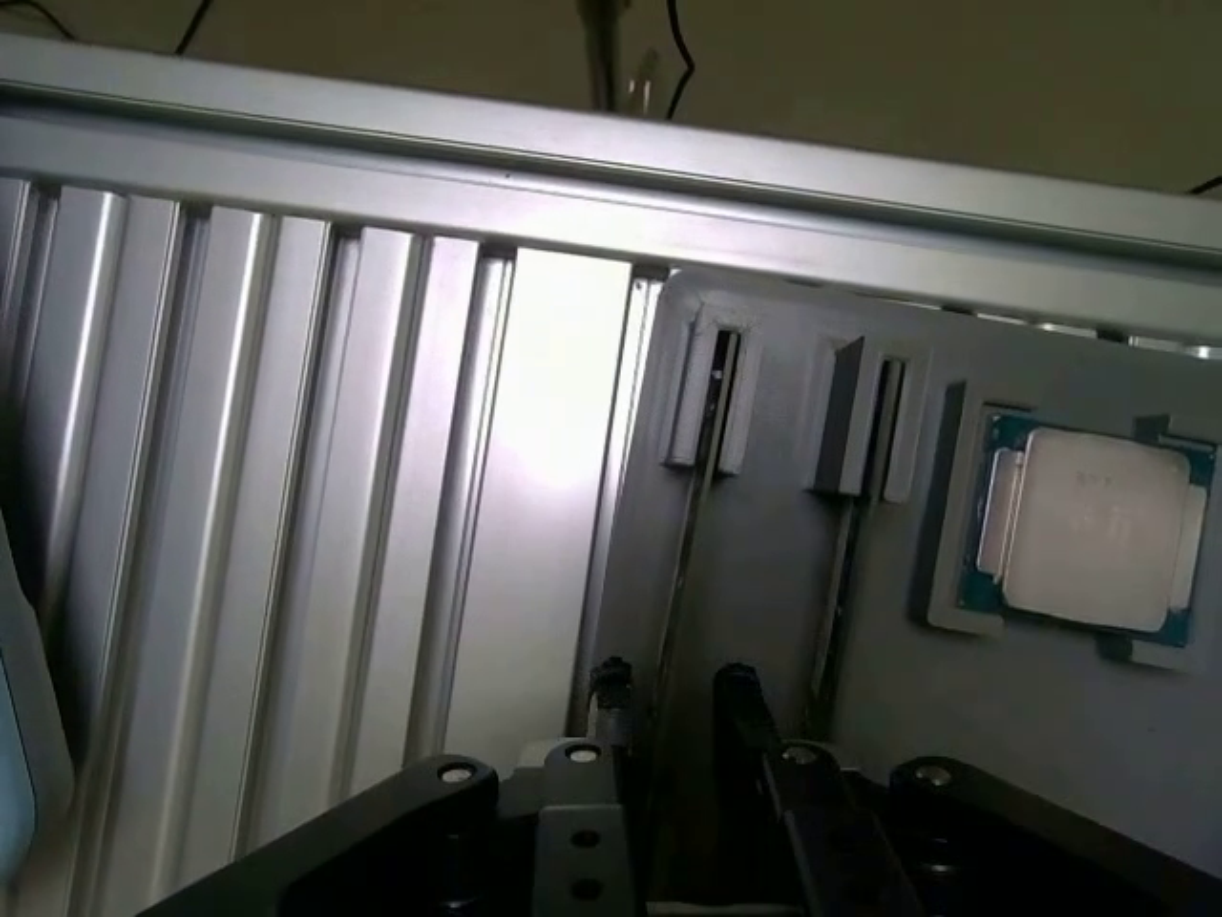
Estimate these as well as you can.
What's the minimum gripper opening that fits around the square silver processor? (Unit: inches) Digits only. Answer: 1.9
